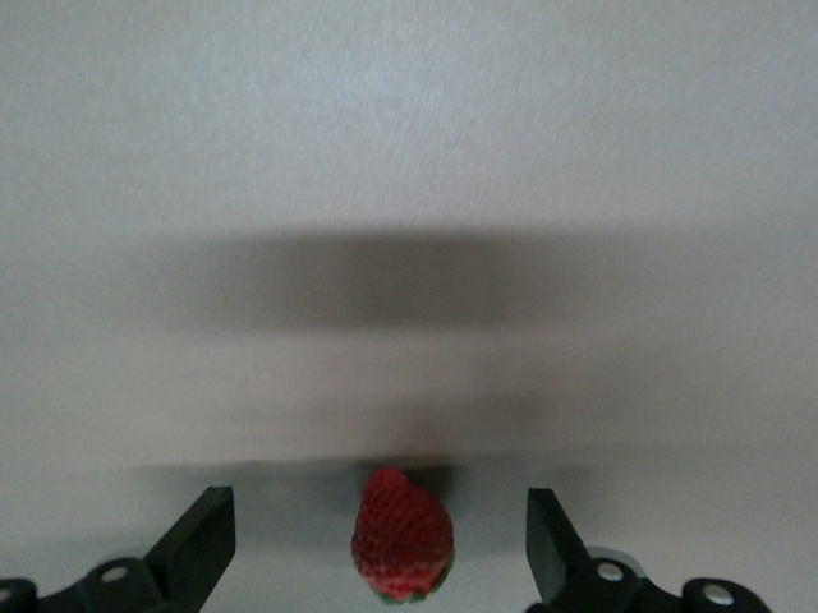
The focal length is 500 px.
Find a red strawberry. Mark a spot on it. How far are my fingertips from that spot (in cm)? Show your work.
Where the fingertips would meet: at (381, 499), depth ≈ 16.4 cm
Red strawberry: at (404, 535), depth ≈ 14.0 cm
Ahead = object depth − fingertip depth = 14.0 − 16.4 = -2.4 cm
Right of the fingertips ≈ 0.8 cm
Down from the fingertips ≈ 0.1 cm
Total distance = √(ahead² + right² + down²) = √((-2.4)² + 0.8² + 0.1²) = 2.5 cm
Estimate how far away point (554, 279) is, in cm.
14.5
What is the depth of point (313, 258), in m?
0.14
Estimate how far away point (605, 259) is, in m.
0.14
